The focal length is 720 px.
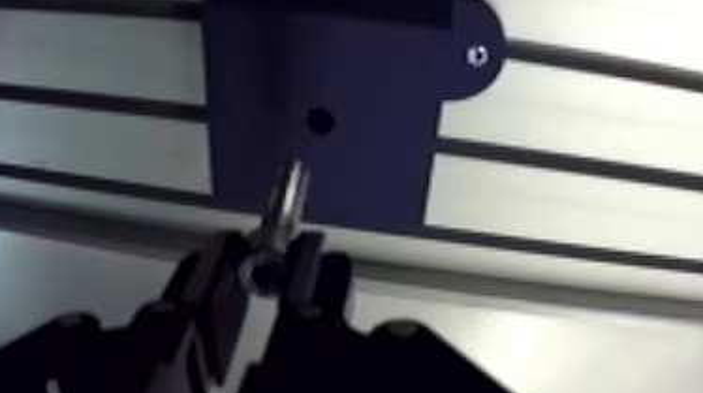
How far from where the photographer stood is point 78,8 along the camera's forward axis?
0.29 m

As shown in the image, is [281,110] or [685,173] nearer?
[281,110]

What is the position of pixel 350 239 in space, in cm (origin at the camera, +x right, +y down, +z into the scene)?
(0.0, 2.1, 35.2)

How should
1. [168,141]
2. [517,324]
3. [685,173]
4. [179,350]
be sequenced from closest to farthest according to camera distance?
1. [179,350]
2. [685,173]
3. [168,141]
4. [517,324]

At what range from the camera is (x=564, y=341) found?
360 millimetres

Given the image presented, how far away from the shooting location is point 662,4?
25.1 centimetres

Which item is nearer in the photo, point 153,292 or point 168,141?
point 168,141

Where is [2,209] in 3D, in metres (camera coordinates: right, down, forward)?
(-0.196, 0.008, 0.371)

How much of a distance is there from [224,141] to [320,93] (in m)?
0.04

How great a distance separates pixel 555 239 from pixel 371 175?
0.13m

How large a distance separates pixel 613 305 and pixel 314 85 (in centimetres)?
21.2

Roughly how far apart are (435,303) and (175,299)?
0.23 meters

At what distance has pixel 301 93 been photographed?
0.22 meters

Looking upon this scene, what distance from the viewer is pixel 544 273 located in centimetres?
34.6

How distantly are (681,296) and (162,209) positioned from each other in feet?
0.89

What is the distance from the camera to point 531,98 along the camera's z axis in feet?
0.94

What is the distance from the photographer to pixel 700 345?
0.35m

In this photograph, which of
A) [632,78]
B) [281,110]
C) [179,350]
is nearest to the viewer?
[179,350]

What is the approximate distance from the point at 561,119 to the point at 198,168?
16.6 cm

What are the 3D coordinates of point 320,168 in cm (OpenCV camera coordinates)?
(-1.0, -0.9, 23.5)

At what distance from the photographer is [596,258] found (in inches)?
13.29

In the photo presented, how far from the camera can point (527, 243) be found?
0.34 metres

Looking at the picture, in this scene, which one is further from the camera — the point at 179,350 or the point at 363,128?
the point at 363,128
